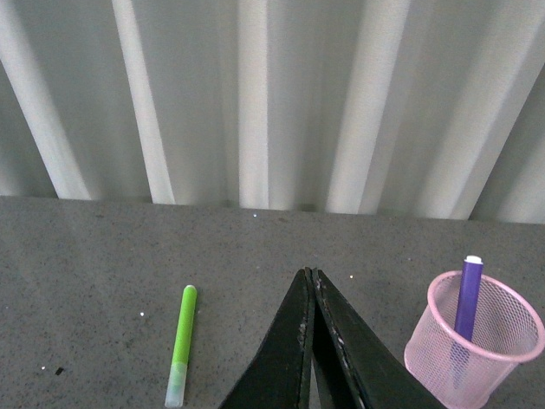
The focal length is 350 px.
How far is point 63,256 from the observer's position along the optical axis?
458 millimetres

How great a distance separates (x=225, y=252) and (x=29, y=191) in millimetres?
382

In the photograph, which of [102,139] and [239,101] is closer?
[239,101]

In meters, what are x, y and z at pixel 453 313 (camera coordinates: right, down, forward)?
(0.180, 0.108, 0.339)

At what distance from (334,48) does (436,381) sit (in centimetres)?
39.8

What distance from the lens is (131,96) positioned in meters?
0.507

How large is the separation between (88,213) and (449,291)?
50.8 centimetres

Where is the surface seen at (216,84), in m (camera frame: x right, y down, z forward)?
(-0.080, -0.171, 0.495)

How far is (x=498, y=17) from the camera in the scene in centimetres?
40.8

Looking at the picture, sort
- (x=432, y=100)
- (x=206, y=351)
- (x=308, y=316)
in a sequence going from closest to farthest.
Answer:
(x=308, y=316)
(x=206, y=351)
(x=432, y=100)

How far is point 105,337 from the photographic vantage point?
359 millimetres

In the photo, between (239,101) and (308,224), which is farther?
(308,224)

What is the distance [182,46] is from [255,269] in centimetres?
30.1

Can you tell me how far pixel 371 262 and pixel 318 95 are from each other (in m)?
0.242

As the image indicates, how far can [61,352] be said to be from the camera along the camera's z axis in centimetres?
34.3

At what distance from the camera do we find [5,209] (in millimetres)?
539

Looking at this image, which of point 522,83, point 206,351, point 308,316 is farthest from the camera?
point 522,83

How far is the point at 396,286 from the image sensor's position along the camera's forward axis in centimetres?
43.9

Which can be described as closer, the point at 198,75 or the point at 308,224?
the point at 198,75

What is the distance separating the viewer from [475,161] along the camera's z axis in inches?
19.37

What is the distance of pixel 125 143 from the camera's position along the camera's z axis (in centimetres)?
55.6

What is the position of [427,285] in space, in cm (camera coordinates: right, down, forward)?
(20.0, 10.5, 44.2)

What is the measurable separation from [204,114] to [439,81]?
333mm
